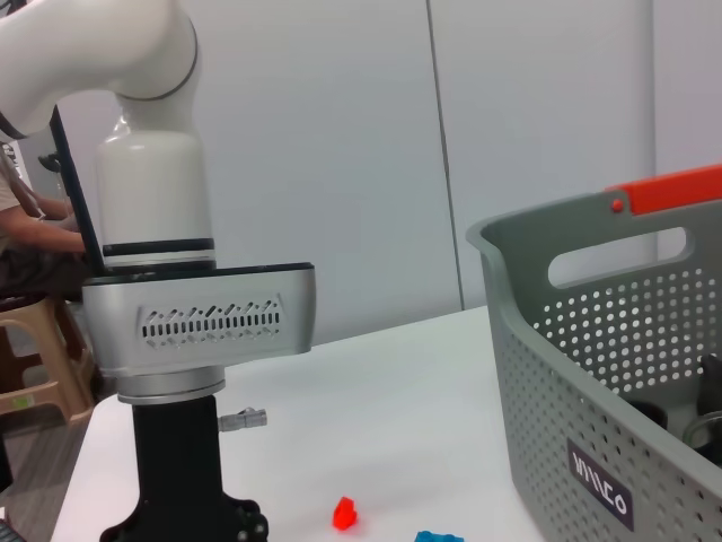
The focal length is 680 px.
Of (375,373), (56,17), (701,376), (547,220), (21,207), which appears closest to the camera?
(56,17)

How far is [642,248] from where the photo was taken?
32.94 inches

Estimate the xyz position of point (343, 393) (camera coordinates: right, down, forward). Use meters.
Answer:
(-0.024, 0.115, 0.666)

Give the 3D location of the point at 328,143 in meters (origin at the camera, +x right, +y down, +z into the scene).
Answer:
(-0.042, -0.141, 0.735)

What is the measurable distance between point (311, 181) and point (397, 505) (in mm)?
376

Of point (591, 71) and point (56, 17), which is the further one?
point (591, 71)

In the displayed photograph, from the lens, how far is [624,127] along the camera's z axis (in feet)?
2.523

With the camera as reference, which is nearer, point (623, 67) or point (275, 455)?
point (275, 455)

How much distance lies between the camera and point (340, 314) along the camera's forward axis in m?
0.806

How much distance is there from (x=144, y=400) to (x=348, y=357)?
1.316 ft

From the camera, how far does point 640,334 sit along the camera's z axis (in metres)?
0.520

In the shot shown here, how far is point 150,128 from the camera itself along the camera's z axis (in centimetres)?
36.9

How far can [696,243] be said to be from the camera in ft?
1.658

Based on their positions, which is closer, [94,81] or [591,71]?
[94,81]

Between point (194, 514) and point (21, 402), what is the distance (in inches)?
87.52

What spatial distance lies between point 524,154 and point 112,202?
1.713 feet

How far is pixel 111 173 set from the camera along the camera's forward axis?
356 millimetres

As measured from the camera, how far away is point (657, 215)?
49.2 cm

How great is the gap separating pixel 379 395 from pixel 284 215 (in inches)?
9.21

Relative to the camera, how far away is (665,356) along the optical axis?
531 mm

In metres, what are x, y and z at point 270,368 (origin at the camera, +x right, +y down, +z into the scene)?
(-0.106, 0.102, 0.745)

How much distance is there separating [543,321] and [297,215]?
1.143ft

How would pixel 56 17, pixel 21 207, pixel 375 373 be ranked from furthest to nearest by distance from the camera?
pixel 21 207
pixel 375 373
pixel 56 17
